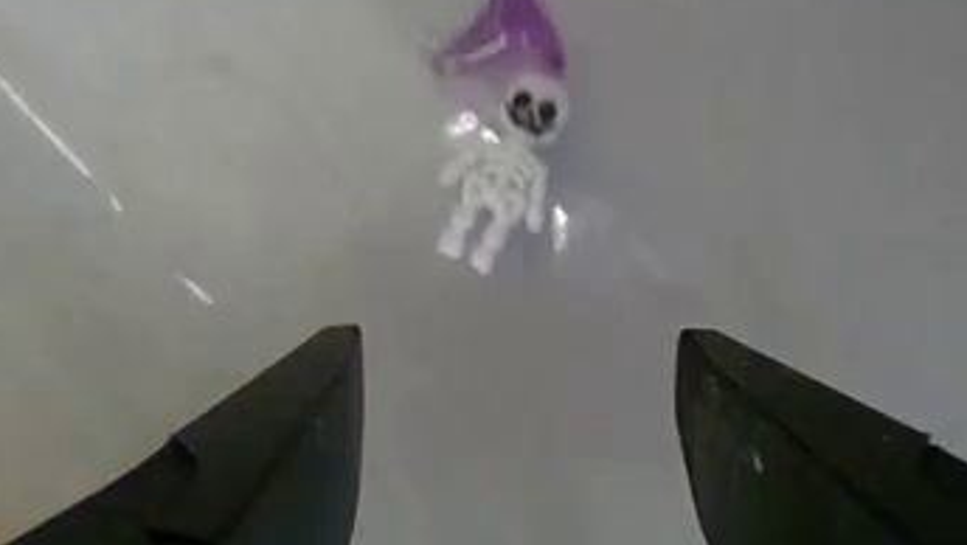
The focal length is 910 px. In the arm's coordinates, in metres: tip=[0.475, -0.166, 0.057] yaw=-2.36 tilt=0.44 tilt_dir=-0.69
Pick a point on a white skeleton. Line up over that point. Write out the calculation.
White skeleton: pixel (493, 189)
Spot straight below the gripper: (512, 342)
Error right in the image ≈ -0.004 m
Error up in the image ≈ 0.026 m
Image right, in the arm's axes = (cos(yaw), sin(yaw)) = (cos(-2.36), sin(-2.36)) = (-0.710, -0.704)
Image up, in the arm's axes = (-sin(yaw), cos(yaw)) = (0.704, -0.710)
Move = error right × image right + error up × image up = -0.004 × (-0.710, -0.704) + 0.026 × (0.704, -0.710) = (0.021, -0.016) m
New position = tip + move = (0.475, -0.166) + (0.021, -0.016) = (0.496, -0.182) m
Length of the move = √(0.021² + (-0.016)²) = 0.026 m
Lined up before the move (within 0.02 m)? 0.026 ≥ 0.02, so no
